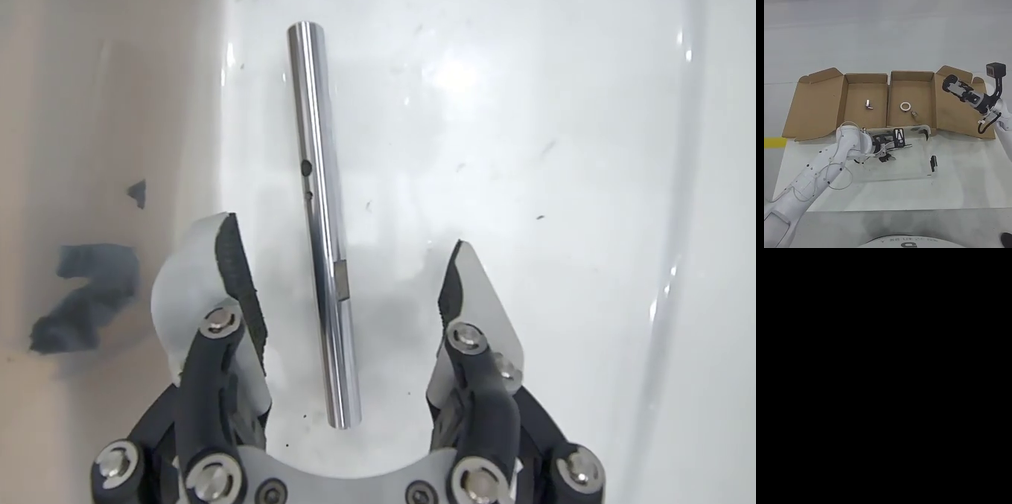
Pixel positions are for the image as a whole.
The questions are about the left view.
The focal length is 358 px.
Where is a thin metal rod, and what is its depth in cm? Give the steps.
Pixel: (320, 219)
Edge pixels: (303, 22), (347, 428)
Size in the image = √((347 − 303)² + (428 − 22)²) = 408 px
Real size ≈ 16.4 cm
Distance = focal length × real size ÷ size in the image = 358 × 16.4 ÷ 408 = 14.4 cm
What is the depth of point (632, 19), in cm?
11.5
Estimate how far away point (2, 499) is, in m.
0.072
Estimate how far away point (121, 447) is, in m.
0.069
